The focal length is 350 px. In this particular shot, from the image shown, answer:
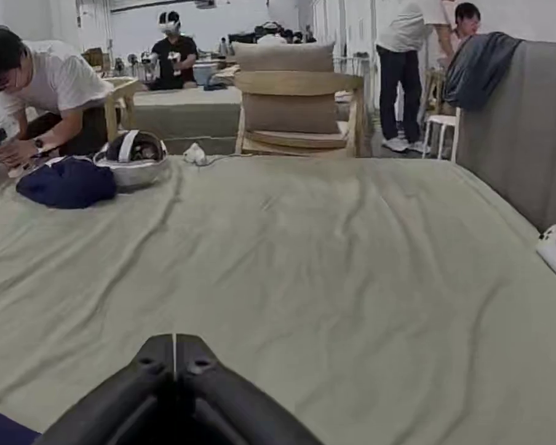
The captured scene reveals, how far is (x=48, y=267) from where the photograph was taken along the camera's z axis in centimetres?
47.3

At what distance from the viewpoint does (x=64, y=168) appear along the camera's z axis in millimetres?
766

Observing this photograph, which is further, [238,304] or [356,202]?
[356,202]

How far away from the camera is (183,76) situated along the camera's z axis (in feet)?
10.149

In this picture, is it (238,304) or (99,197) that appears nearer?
(238,304)

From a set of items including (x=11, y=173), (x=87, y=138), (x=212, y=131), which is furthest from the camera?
(x=212, y=131)

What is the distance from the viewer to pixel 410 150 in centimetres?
284.9

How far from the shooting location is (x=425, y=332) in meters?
0.419

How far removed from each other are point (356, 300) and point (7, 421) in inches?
17.17

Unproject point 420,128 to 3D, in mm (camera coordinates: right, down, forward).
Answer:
(1271, -759, 2861)

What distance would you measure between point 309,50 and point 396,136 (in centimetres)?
192.2

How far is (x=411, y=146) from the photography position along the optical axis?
2.834 m

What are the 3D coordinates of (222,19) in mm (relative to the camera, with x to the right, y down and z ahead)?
(-1044, -4570, 6979)

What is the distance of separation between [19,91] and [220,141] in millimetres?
1265

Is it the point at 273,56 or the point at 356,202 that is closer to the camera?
the point at 356,202

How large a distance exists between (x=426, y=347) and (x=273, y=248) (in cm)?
28.9

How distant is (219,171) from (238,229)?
13.35 inches

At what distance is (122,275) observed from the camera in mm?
484

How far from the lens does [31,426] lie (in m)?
0.243

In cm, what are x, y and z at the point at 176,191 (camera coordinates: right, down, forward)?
(-23.6, -7.2, 79.0)

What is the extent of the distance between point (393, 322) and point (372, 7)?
4.543 m

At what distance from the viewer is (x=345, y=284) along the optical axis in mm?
505

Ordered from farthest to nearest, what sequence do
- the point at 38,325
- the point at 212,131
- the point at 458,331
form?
the point at 212,131
the point at 458,331
the point at 38,325
